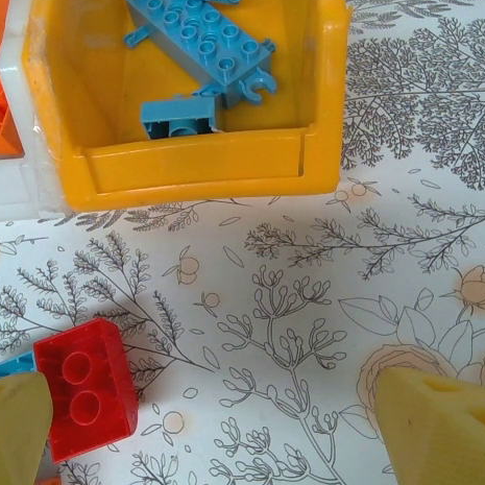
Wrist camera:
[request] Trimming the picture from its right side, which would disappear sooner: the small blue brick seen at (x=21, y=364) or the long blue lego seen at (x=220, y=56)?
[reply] the long blue lego
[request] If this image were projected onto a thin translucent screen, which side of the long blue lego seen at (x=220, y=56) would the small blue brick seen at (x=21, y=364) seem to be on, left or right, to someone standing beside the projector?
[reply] left
